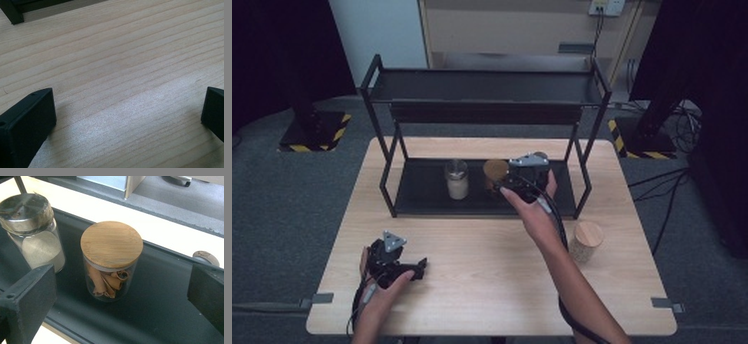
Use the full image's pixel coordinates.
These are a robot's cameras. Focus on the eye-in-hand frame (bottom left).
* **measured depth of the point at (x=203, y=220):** 1.335 metres
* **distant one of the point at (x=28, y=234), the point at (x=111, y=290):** the point at (x=111, y=290)
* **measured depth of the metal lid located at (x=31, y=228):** 0.161 metres
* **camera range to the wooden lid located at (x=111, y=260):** 0.151 metres
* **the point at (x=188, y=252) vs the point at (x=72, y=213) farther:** the point at (x=72, y=213)
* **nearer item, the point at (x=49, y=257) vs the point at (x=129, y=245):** the point at (x=129, y=245)
